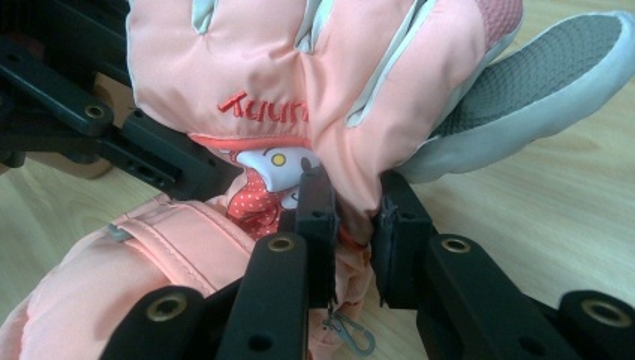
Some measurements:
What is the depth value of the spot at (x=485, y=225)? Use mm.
182 millimetres
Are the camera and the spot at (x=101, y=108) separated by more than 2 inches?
yes
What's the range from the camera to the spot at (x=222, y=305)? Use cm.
6.0 centimetres
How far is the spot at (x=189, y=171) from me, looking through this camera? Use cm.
11.1 centimetres
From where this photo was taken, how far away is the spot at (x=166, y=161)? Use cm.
10.9 centimetres
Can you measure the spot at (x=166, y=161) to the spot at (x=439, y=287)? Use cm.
9.2 centimetres
